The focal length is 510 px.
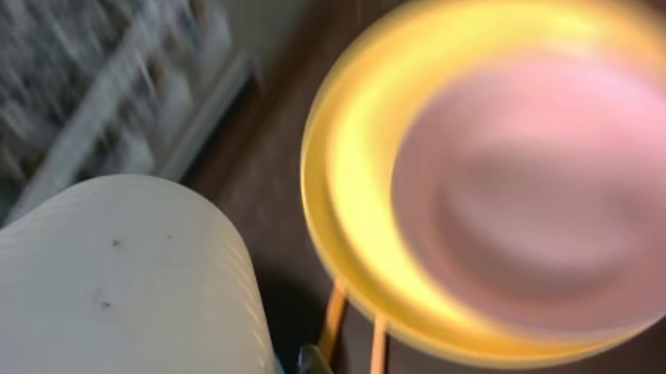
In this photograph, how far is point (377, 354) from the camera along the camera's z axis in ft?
0.830

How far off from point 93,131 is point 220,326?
18.5 centimetres

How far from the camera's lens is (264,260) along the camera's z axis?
28.6 centimetres

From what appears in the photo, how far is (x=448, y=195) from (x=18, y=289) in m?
0.223

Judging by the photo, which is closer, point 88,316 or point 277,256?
point 88,316

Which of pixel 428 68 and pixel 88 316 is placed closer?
pixel 88 316

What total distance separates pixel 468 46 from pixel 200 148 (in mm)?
157

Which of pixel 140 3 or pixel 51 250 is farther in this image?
pixel 140 3

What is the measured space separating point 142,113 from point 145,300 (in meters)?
0.197

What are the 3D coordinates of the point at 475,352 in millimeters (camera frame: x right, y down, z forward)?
(61, 72, 227)

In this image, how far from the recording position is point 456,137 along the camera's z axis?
27.2 centimetres

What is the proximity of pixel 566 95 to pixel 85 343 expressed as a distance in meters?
0.258

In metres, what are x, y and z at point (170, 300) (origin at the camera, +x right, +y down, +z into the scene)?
(-0.025, 0.017, 0.075)

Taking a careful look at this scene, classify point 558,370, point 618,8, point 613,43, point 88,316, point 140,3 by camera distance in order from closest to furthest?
point 88,316 < point 558,370 < point 613,43 < point 618,8 < point 140,3

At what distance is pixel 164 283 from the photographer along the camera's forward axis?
0.078 meters

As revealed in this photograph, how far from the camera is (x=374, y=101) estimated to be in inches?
11.39

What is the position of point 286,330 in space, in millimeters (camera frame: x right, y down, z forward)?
(-25, 77, 271)

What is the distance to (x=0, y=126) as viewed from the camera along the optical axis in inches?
14.21

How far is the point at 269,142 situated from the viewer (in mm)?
310

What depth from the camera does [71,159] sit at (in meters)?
0.225

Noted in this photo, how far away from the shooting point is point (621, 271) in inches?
9.01

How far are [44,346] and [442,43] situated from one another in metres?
0.263

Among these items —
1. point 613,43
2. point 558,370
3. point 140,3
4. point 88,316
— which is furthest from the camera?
point 140,3
